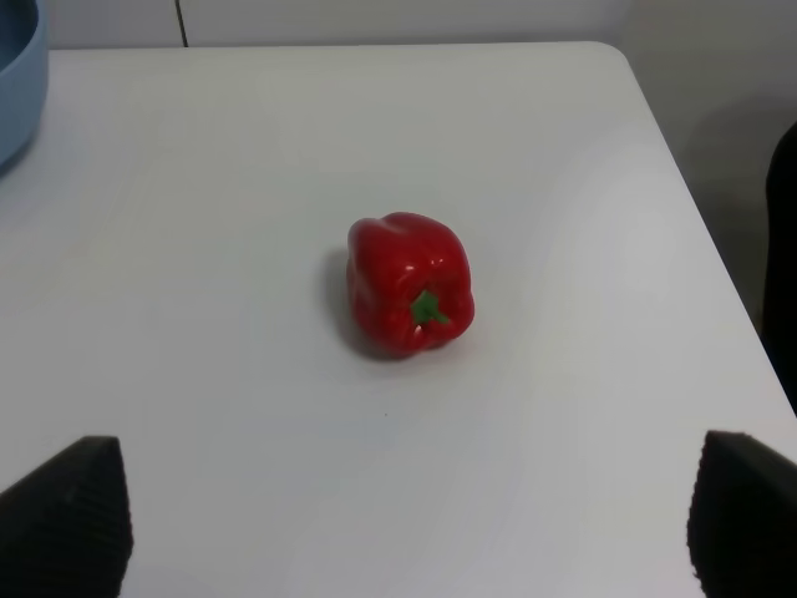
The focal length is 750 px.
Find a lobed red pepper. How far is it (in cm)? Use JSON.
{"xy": [407, 273], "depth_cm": 41.4}
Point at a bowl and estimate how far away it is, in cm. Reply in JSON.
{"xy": [23, 24], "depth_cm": 52.8}
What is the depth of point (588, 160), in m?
0.578
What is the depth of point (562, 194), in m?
0.551
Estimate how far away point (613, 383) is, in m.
0.449
